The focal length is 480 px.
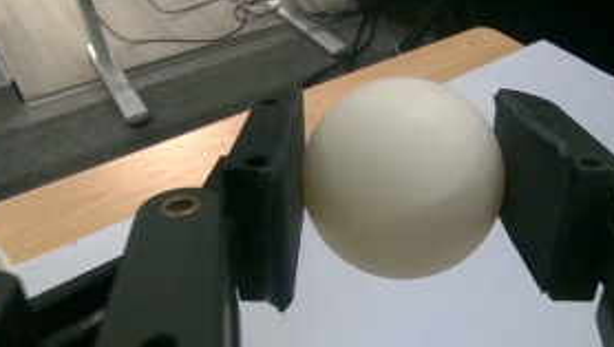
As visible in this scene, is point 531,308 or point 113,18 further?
point 113,18

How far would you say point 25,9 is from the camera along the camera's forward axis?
220.0 centimetres

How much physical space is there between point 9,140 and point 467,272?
156.9 cm

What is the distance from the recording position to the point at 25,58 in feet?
6.236

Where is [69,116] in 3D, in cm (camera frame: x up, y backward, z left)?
(18.4, -163.5, 75.0)

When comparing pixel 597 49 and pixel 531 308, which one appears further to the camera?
pixel 597 49

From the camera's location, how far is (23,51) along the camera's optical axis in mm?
1937

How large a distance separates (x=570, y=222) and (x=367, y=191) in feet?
0.127

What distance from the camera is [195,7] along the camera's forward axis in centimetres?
223.5

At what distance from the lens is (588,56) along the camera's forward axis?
1233mm

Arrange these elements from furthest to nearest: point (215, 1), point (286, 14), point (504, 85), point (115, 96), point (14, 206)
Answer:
point (215, 1) > point (286, 14) > point (115, 96) > point (504, 85) > point (14, 206)

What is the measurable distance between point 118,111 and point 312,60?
72.3 cm

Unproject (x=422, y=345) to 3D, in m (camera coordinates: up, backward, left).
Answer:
(-0.116, -0.315, -0.078)

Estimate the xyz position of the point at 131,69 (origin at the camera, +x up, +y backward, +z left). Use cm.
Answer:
(38.1, -184.6, 63.4)

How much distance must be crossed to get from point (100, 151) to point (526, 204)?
1.561 meters

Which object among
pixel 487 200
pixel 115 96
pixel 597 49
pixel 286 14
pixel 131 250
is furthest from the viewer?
pixel 286 14

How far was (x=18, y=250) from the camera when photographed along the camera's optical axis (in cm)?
40.9

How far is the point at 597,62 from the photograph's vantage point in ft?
3.986

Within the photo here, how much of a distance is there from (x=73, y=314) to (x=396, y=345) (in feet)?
0.898

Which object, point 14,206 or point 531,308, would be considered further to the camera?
point 14,206

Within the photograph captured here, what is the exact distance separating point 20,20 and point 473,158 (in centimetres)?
243.2

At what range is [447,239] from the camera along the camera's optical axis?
0.316ft

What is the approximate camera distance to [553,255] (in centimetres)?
8.1
